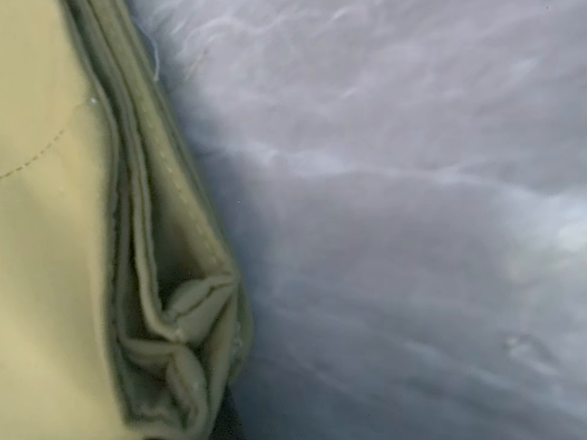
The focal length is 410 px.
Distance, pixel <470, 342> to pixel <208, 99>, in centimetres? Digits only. 7.0
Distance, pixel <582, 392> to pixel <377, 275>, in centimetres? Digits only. 3.4
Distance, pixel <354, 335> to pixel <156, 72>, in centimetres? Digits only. 7.3
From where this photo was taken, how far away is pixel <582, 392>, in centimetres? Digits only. 8.5
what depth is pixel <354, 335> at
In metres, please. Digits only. 0.093
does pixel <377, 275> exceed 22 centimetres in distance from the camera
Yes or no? no
